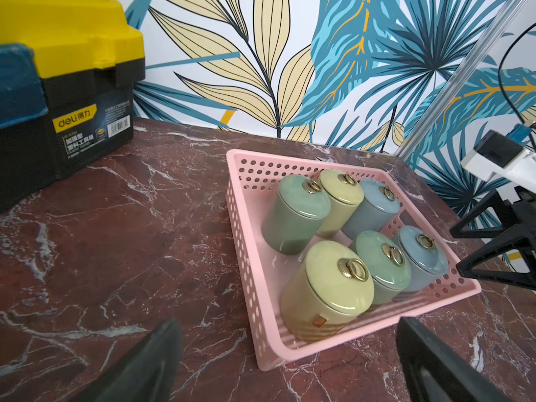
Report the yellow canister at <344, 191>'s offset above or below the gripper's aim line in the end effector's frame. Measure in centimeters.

The up/down offset of the yellow canister at <344, 191> from the tool axis, in the tool frame, is 6.1 cm down.

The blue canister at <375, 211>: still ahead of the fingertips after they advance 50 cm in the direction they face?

No

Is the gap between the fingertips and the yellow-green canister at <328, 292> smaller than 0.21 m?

Yes

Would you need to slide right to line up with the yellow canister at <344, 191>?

Yes

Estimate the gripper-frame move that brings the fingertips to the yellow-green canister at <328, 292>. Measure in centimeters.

Go 3.8 cm right, 8.7 cm down and 9.4 cm forward.

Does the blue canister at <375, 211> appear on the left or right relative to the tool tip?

Right for the blue canister at <375, 211>.

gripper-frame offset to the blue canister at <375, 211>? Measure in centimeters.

The fingertips will meet the blue canister at <375, 211> after a gripper-frame move of 14.4 cm right, 10.0 cm down and 26.4 cm forward.

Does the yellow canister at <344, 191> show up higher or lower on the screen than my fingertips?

In the photo, the yellow canister at <344, 191> appears higher than the fingertips.

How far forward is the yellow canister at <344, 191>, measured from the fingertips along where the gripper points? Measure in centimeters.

Still 25.4 cm.

